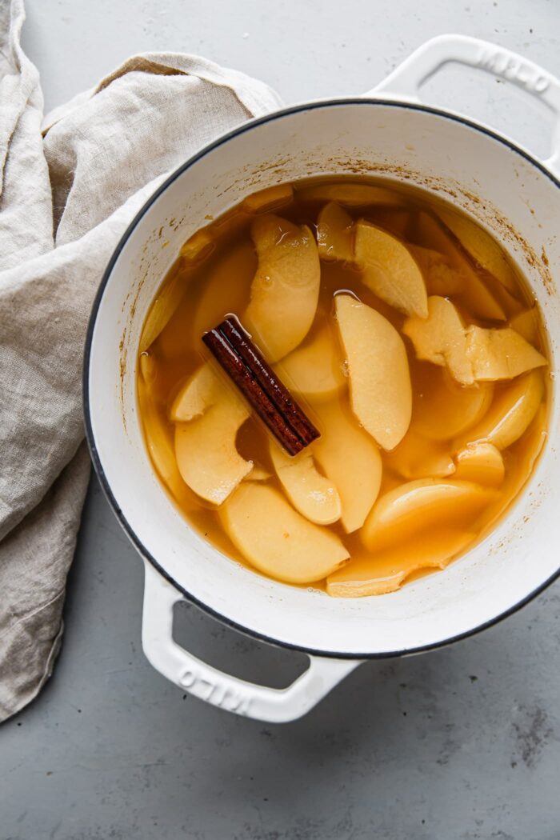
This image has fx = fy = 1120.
<question>How wide is the fruit slice floating near (375,370), so I know how far to open the claw? Measure in cm. Reply in plain English.</question>
<answer>The physical width of the fruit slice floating near (375,370) comes out to 3.2 centimetres.</answer>
<question>Give me the longest visible dimension of the fruit slice floating near (375,370). Measure in cm. Reply in plain English.</question>
<answer>The real-world length of the fruit slice floating near (375,370) comes to approximately 8.5 centimetres.</answer>
<question>Looking at the picture, what's the actual width of the cinnamon stick near (259,386)? Measure in cm. Reply in plain English.</question>
<answer>The real-world width of the cinnamon stick near (259,386) is close to 2.0 centimetres.</answer>
<question>length the cinnamon stick near (259,386) please
Measure in cm. Reply in plain English.</question>
<answer>Tip to tip, the cinnamon stick near (259,386) measures about 8.0 centimetres.</answer>
